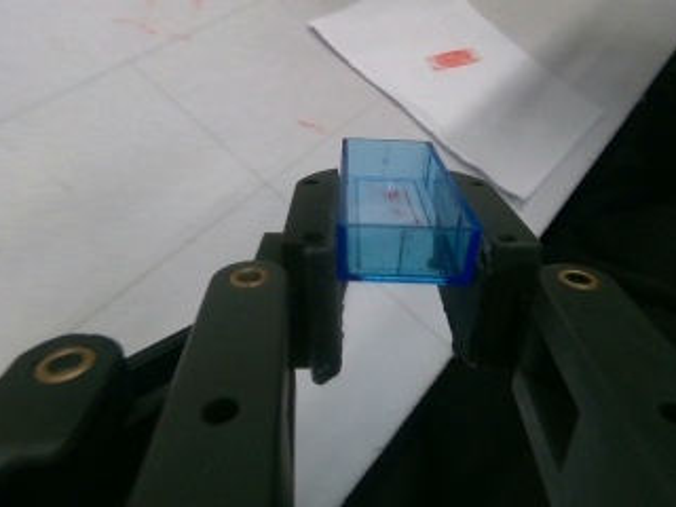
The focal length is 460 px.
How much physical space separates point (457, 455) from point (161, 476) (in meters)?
0.154

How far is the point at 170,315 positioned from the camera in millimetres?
167

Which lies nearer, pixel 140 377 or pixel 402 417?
pixel 140 377

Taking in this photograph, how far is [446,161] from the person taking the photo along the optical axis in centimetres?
23.0

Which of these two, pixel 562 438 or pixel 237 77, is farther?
pixel 237 77

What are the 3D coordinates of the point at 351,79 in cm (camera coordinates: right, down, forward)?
(0.8, -9.3, 24.4)

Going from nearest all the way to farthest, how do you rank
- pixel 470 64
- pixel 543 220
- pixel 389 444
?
pixel 389 444
pixel 543 220
pixel 470 64

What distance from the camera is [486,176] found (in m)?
0.232

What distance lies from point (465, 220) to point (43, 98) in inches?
7.74

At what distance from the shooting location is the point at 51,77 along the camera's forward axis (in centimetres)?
20.5

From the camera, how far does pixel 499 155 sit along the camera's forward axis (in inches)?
9.42

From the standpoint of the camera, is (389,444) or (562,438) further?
(389,444)

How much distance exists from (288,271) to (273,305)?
15 mm

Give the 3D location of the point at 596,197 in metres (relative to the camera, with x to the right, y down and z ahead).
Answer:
(0.152, -0.033, 0.261)

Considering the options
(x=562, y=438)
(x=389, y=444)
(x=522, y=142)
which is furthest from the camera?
(x=522, y=142)

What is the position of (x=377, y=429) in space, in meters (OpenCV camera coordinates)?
(0.014, 0.063, 0.163)

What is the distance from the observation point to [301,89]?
0.763 feet

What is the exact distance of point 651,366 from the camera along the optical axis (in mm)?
56

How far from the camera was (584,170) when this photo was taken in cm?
24.9

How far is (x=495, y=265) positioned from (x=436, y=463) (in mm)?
116

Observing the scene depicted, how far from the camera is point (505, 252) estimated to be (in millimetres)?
81

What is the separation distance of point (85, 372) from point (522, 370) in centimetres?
7.0

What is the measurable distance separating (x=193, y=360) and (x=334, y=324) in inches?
1.34
